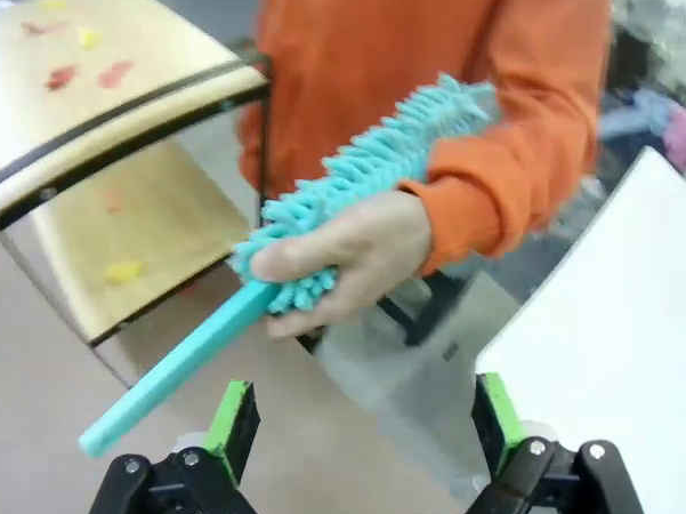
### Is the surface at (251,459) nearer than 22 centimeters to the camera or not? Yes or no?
no

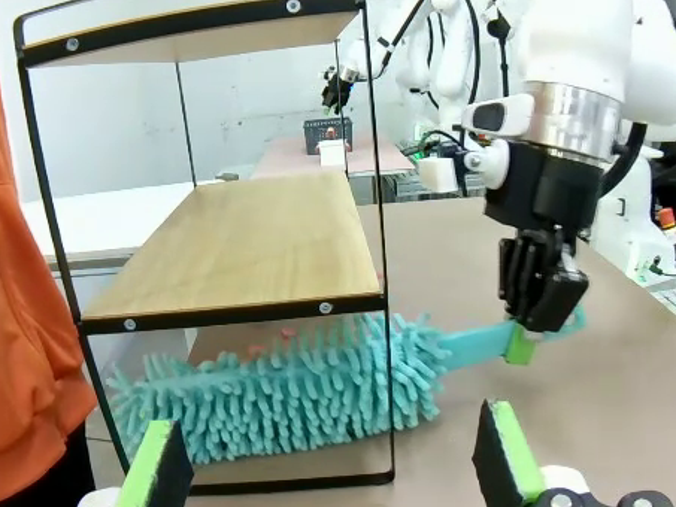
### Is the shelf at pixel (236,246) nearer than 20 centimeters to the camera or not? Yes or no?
no

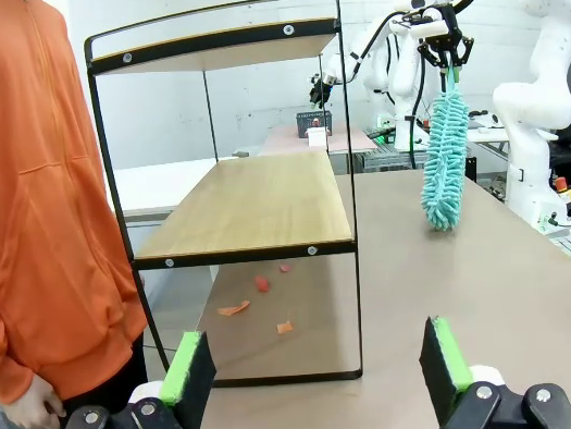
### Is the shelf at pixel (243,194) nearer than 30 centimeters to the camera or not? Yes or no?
no

